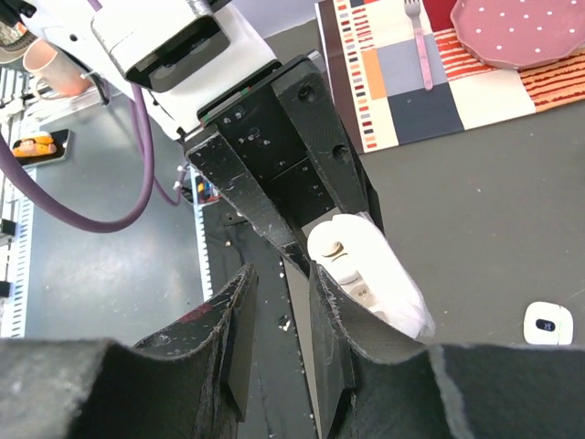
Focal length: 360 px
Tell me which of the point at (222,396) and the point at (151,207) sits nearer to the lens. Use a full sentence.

Comparing how far the point at (222,396) and the point at (151,207) are from the camera, the nearer is the point at (222,396).

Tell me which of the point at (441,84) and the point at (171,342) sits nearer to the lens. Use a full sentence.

Comparing how far the point at (441,84) and the point at (171,342) are from the camera, the nearer is the point at (171,342).

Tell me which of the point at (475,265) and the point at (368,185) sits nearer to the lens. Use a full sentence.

Comparing how far the point at (475,265) and the point at (368,185) are from the camera, the nearer is the point at (368,185).

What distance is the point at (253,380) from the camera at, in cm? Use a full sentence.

Judging by eye, the point at (253,380) is 48 cm from the camera.

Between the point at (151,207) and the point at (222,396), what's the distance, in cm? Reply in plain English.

Straight-line distance, the point at (151,207) to the point at (222,396): 59 cm.

